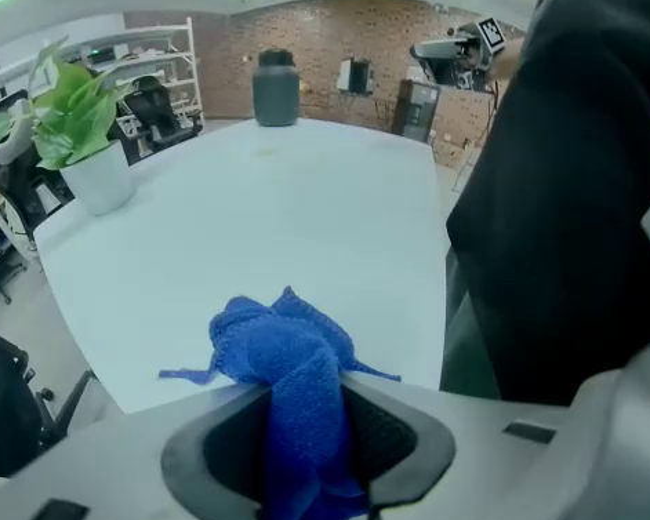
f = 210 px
Looking from the camera, how much further away is point (384, 101) than point (296, 443)?
1) 303 centimetres 2) 568 centimetres

1

Tell me how much more distant point (370, 105) is than point (395, 214).
1) 538 centimetres 2) 87 centimetres 3) 294 centimetres 4) 160 centimetres

3

Of point (119, 384) and point (311, 173), which has the smaller depth?
1) point (119, 384) 2) point (311, 173)

1

